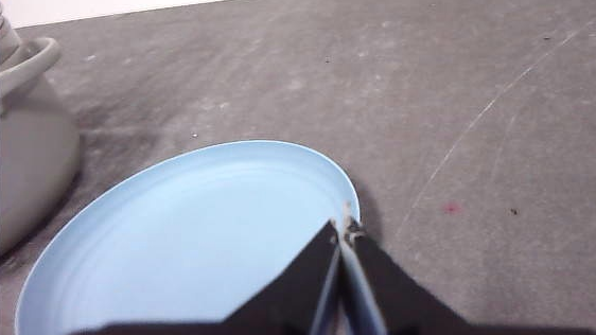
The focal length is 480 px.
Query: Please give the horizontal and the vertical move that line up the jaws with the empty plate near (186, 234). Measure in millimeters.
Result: 104 millimeters to the left, 103 millimeters down.
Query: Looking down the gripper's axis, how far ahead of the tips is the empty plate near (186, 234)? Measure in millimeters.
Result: Roughly 159 millimeters.
